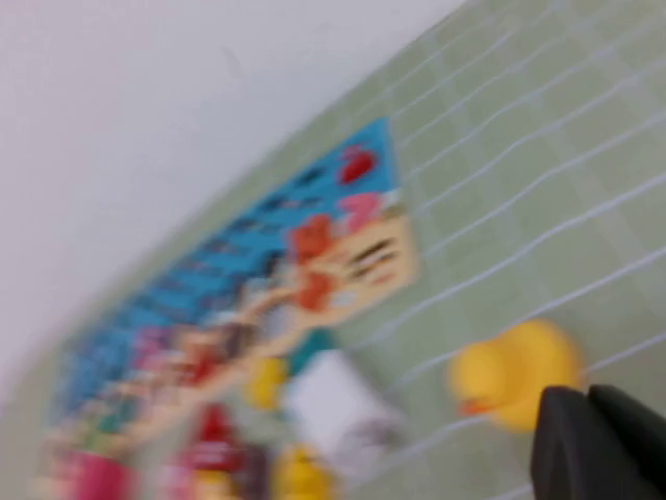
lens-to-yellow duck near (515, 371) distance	28.1 centimetres
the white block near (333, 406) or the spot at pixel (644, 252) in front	the spot at pixel (644, 252)
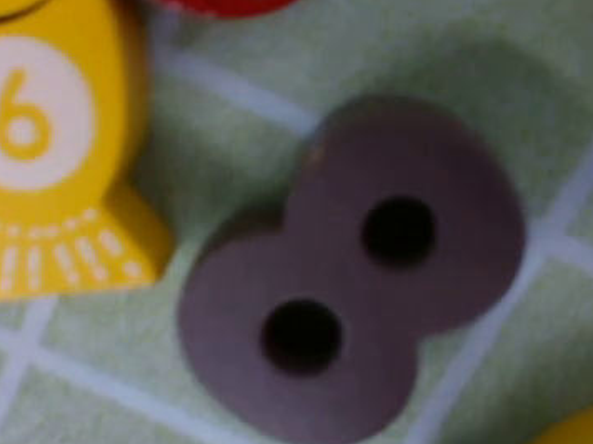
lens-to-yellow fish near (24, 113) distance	9.7 centimetres
